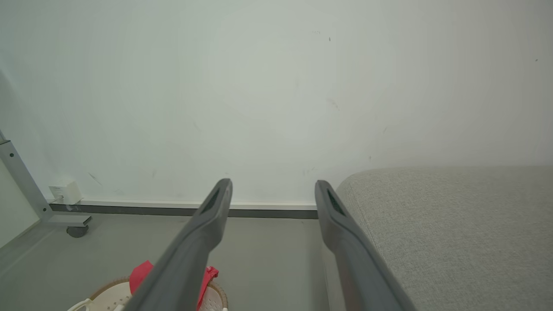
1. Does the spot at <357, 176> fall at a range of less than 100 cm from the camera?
yes
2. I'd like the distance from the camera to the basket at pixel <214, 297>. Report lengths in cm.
about 43.3 cm
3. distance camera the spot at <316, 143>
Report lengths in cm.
about 67.3 cm
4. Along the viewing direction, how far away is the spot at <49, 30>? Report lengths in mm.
about 571 mm
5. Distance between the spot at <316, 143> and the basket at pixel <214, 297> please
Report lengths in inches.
about 19.6 in
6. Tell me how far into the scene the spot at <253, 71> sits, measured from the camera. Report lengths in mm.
about 588 mm
